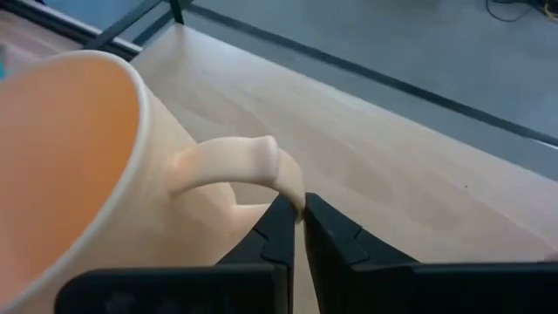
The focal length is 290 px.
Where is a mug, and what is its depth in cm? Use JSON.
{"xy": [119, 201], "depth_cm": 6.4}
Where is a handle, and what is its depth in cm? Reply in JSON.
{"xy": [225, 160], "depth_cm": 7.6}
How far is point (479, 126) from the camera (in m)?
1.494
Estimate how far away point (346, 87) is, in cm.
158.2
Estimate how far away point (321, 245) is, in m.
0.081
